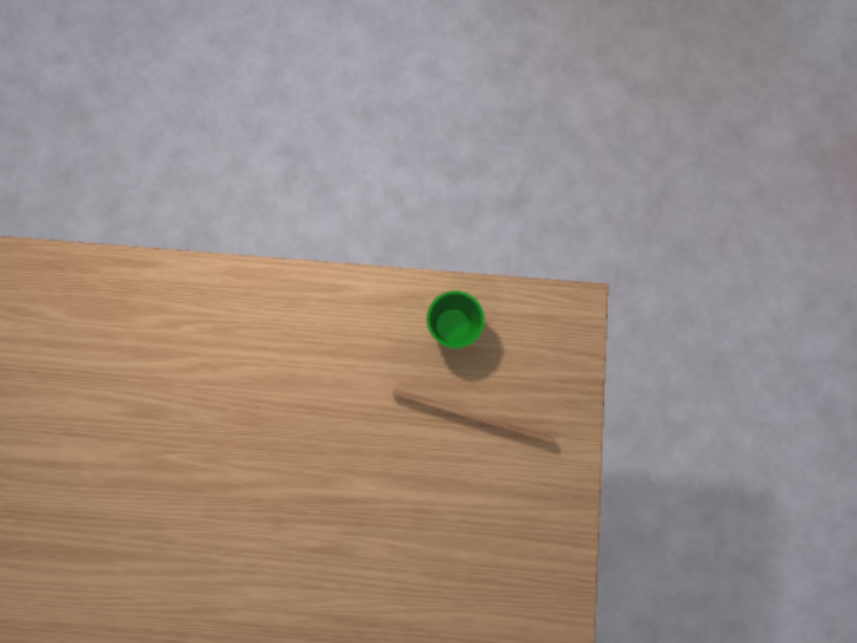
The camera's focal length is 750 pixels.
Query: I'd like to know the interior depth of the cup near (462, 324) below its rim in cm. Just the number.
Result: 6
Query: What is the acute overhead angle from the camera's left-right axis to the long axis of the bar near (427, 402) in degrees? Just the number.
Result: 17
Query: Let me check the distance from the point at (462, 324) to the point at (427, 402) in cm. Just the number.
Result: 13
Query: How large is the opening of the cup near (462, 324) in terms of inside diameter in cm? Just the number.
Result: 7
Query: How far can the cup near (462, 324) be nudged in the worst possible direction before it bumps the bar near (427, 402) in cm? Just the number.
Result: 8
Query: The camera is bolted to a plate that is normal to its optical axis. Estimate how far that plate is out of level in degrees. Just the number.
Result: 9
